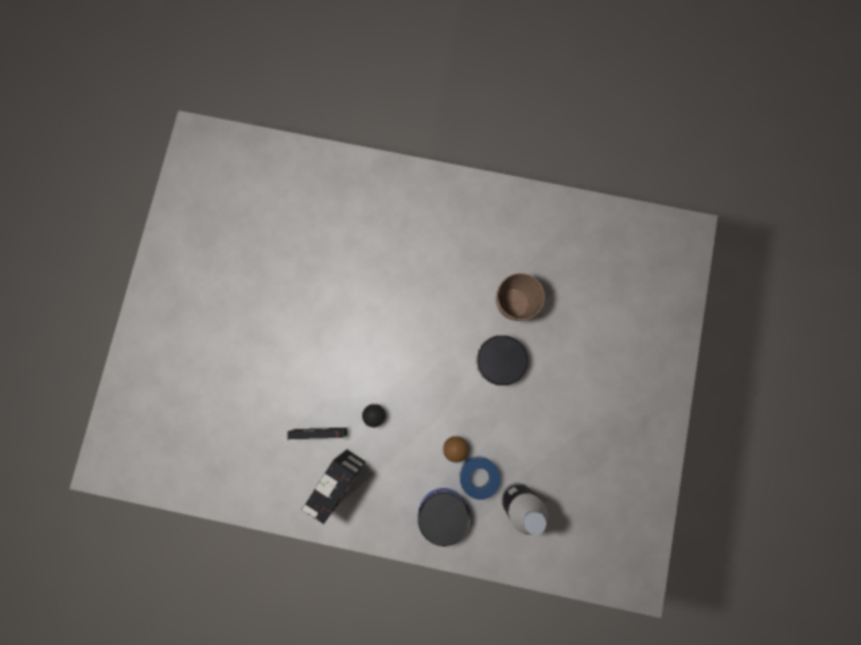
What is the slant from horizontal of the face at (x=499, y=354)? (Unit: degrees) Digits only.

0

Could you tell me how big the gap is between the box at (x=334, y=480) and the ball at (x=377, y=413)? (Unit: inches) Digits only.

2.1

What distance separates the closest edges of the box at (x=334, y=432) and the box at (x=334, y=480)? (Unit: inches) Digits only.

0.9

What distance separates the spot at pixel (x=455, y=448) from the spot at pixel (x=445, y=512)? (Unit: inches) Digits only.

4.0

